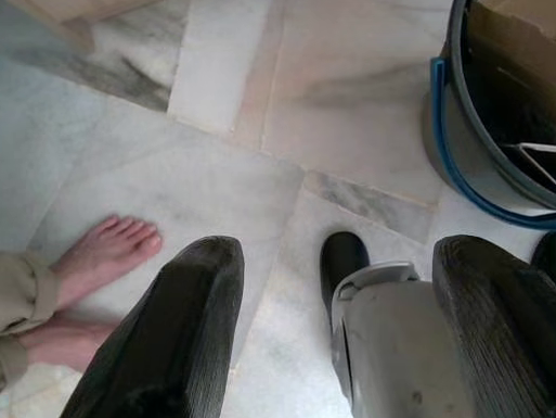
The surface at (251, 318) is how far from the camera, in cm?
65.5 cm
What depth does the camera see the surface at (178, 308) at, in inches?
2.7 in
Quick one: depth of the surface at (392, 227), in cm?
63.8 cm
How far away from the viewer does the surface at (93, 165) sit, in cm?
71.5 cm
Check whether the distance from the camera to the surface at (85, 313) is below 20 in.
no
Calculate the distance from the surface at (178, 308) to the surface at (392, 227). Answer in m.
0.599 m
